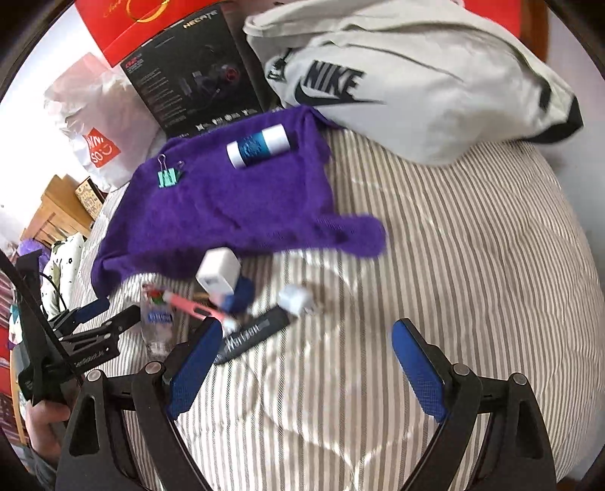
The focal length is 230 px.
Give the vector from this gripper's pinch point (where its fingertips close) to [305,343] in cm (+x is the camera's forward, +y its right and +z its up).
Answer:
(4.8, -0.3, -3.3)

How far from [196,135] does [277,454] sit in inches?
19.94

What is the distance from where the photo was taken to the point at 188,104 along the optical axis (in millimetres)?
310

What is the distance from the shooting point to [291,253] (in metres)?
0.215

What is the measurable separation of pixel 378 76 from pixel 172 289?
0.315 m

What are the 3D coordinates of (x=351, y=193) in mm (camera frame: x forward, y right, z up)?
(233, 46, 66)

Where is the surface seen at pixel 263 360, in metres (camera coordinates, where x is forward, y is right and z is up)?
(0.177, -0.036, -0.086)

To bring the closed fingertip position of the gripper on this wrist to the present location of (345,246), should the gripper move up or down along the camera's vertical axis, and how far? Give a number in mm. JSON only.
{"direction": "up", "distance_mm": 45}

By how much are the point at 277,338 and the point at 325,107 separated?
0.268 meters

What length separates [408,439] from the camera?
0.406ft

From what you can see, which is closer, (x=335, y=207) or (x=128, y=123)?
(x=335, y=207)

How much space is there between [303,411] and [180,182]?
344 mm

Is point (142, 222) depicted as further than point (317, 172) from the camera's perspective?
Yes

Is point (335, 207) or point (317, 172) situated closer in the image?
point (317, 172)

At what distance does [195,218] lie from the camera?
263 mm

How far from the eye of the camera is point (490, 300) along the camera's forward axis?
153mm

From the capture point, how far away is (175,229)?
26.5 centimetres

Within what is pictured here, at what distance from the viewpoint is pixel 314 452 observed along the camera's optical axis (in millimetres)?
134

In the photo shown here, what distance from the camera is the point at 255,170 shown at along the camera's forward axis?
0.273 meters

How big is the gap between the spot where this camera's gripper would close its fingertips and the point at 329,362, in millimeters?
60

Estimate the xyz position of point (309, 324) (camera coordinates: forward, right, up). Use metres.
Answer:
(0.183, 0.001, -0.055)

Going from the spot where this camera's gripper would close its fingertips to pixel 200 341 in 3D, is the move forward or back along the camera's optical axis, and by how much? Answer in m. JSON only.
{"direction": "back", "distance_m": 0.046}

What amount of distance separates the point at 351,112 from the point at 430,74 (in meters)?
0.112

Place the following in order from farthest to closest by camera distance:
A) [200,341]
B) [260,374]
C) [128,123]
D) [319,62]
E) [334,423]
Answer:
[128,123] > [319,62] > [260,374] > [334,423] > [200,341]

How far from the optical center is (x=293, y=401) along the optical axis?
0.157 metres

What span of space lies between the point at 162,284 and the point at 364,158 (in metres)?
0.284

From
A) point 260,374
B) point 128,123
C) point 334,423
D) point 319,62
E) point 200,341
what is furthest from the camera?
point 128,123
